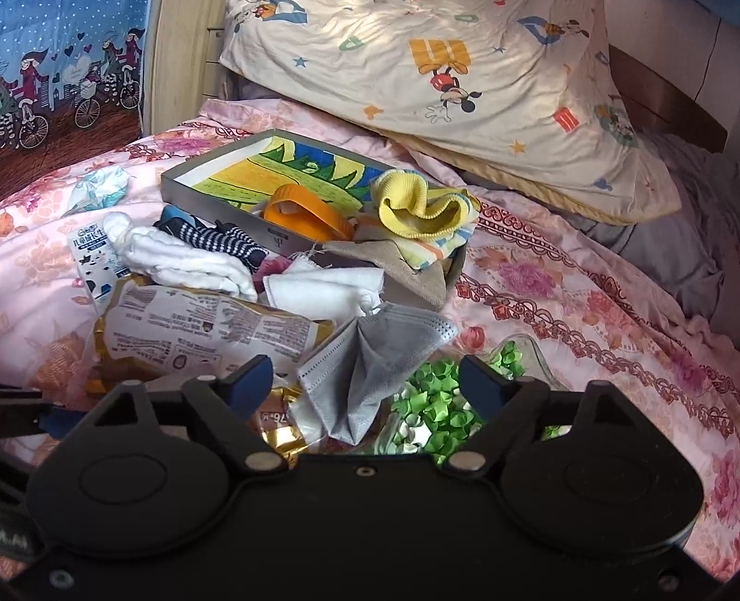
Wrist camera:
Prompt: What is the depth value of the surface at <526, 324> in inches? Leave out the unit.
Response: 15.9

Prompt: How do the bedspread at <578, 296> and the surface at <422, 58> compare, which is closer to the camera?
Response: bedspread at <578, 296>

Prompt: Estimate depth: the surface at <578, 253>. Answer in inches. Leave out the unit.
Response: 21.3

